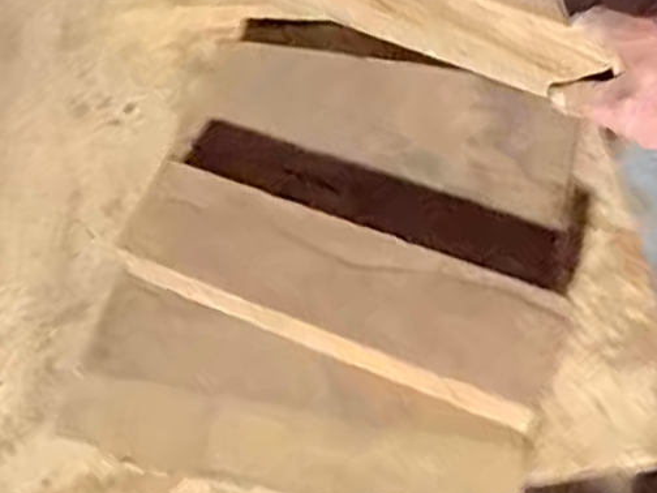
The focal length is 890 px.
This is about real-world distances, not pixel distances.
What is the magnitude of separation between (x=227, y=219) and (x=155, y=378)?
0.13 meters

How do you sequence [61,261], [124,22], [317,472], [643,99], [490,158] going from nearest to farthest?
[643,99] < [317,472] < [490,158] < [61,261] < [124,22]

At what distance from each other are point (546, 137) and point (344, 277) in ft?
0.78

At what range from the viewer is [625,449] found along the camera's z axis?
0.67 m

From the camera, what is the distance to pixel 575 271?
73.7 centimetres

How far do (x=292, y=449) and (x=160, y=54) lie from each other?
433mm

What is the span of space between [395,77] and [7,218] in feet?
1.24

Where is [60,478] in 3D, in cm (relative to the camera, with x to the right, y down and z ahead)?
(-20.9, 18.2, 72.6)

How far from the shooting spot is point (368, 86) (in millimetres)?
776

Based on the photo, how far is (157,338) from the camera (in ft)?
2.33

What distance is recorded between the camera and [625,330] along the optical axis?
2.334 feet

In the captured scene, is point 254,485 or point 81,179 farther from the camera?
point 81,179

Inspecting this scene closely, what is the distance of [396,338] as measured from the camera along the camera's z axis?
0.62 metres

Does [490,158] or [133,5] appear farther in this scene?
[133,5]

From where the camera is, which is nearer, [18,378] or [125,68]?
[18,378]

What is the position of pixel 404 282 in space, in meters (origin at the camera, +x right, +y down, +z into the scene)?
(0.056, 0.025, 0.634)

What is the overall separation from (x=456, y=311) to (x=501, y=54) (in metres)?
0.18

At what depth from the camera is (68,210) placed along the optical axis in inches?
33.05

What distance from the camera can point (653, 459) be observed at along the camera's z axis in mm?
662

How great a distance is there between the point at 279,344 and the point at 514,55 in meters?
0.28

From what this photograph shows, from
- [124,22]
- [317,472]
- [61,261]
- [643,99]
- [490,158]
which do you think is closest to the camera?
[643,99]

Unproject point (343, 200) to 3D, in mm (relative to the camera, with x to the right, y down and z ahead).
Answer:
(14, -37, 719)

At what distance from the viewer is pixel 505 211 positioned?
28.48 inches
